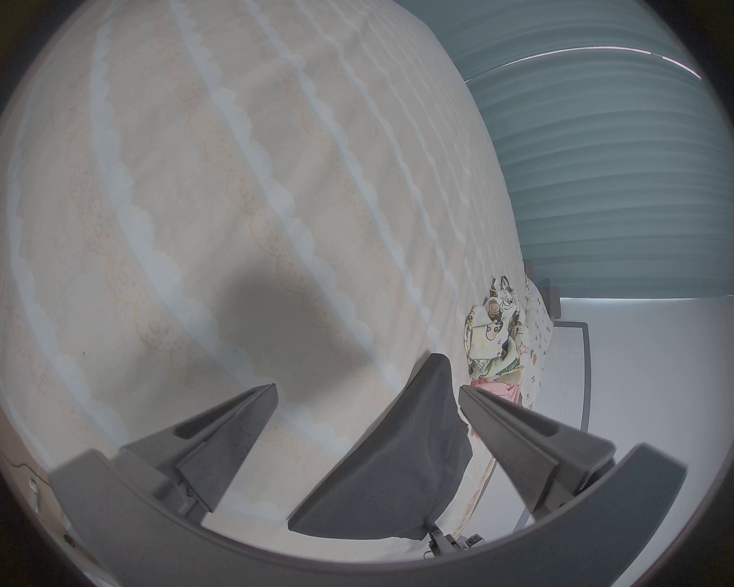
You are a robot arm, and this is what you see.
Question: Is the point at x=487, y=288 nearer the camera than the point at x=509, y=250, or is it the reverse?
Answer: The point at x=487, y=288.

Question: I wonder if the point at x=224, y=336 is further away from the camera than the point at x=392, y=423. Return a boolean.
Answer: False

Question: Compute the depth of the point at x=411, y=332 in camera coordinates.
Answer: 19.7 cm.

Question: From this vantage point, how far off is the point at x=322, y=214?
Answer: 12.9 cm.

